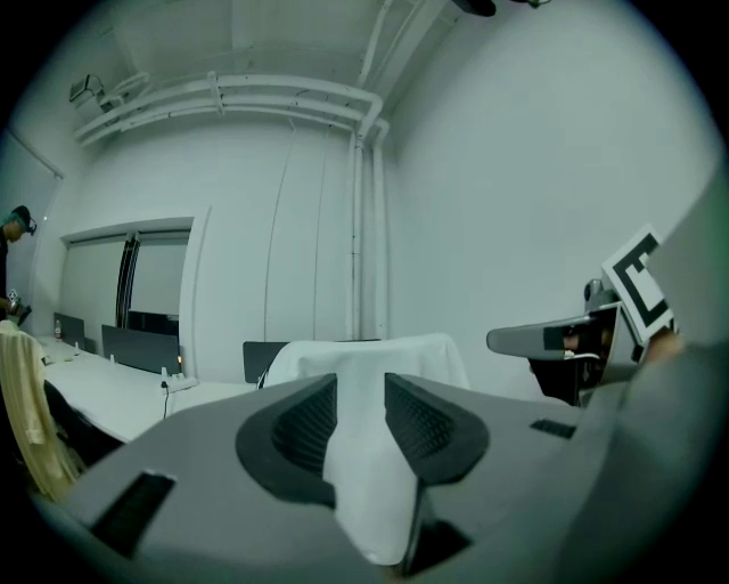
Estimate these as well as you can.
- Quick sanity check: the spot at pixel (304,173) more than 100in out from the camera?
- No
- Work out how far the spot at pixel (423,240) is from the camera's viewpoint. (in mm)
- Roughly 1155mm
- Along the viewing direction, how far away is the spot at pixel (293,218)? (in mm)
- Roughly 1055mm
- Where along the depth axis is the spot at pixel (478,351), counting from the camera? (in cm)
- Roughly 72.9cm
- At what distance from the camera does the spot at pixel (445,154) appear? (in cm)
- Roughly 89.6cm
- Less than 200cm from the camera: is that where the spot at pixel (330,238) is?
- Yes
